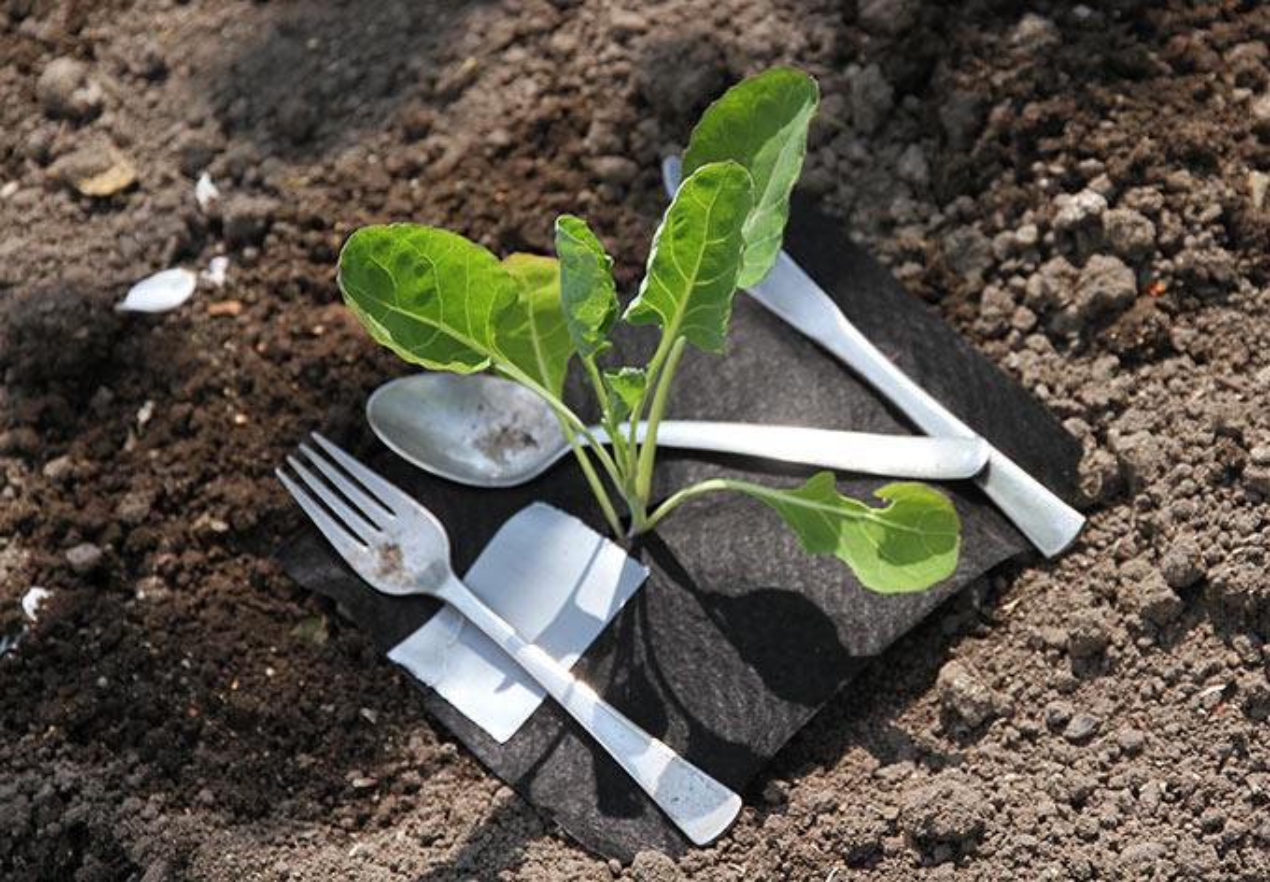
In this picture, how far from the camera is the small stone at <942, 813>? Use centimetres. Digits only.

51.9

Less than 79 centimeters between the lens and the surface at <647, 600>? Answer yes or no.

yes

Depth to the surface at <839, 85>, please. Use centimetres. Digits only.

64.7

what is distance of the knife at <908, 397> to the camera
Use centimetres. Digits only.

58.2

How far apart, point to point, are the small stone at <942, 813> and the knife at <908, 397>? Use centimetres. Digits only.

13.8

Estimate the camera's range to the surface at <1257, 426>. Use centimetres. Digits only.

55.0

